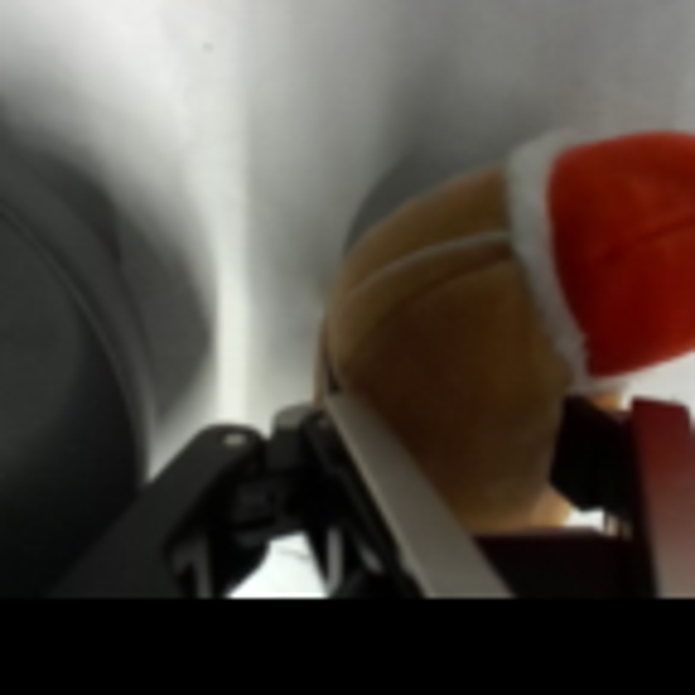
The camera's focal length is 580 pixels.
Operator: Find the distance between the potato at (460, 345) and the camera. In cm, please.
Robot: ~12.2 cm
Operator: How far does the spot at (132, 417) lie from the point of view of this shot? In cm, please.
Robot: ~12.1 cm
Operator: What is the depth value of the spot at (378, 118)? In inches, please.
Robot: ~6.0 in
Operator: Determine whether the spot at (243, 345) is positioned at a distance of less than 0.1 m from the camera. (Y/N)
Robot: N
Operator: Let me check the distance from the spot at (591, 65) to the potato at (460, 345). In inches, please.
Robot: ~3.3 in
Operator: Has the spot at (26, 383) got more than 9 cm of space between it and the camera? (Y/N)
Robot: Y
